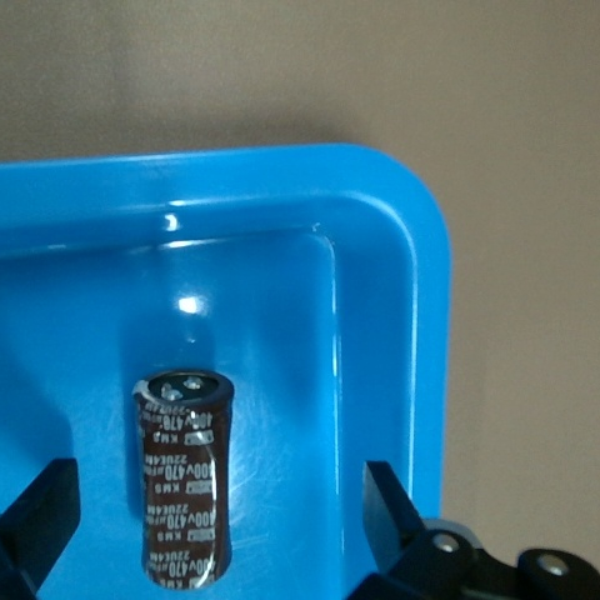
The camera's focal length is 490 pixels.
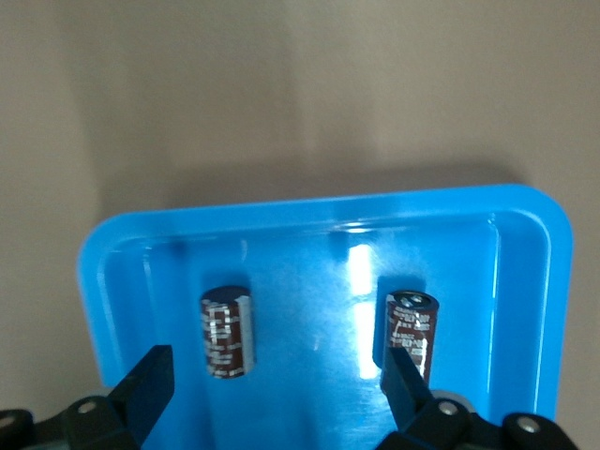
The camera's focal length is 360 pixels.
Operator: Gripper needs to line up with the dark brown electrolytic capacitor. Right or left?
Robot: right
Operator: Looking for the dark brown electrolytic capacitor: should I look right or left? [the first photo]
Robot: left
